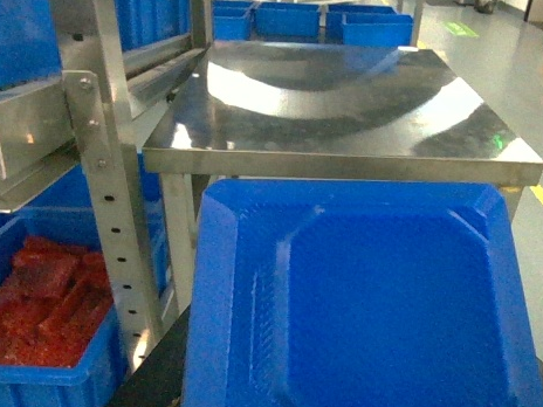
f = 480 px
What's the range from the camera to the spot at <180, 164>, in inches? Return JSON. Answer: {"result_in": 25}
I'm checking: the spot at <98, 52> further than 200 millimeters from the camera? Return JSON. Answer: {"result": true}
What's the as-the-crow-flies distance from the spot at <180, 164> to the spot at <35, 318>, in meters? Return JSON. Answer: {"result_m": 0.48}
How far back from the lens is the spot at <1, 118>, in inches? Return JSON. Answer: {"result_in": 16}
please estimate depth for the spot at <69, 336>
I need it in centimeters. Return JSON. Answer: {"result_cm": 86}
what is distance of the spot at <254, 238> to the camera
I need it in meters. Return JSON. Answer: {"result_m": 0.06}
